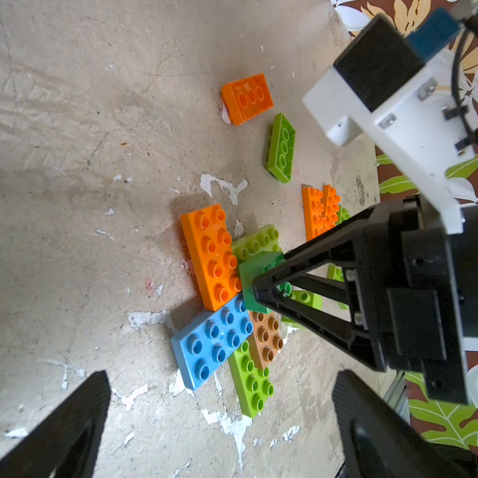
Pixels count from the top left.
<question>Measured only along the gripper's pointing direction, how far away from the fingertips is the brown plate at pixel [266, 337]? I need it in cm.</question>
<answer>9.9 cm.</answer>
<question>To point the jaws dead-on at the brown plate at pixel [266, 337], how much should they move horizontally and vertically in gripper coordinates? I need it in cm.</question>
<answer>Right by 3.4 cm and down by 8.3 cm.</answer>
